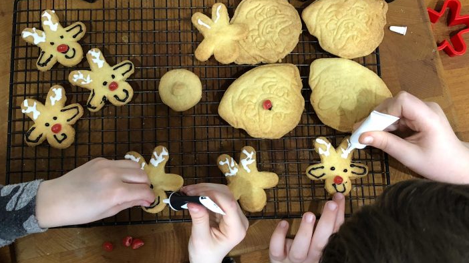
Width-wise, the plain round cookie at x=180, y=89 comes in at 49 mm.
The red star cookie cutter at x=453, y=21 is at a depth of 667 mm.
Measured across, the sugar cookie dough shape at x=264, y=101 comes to 82 mm.
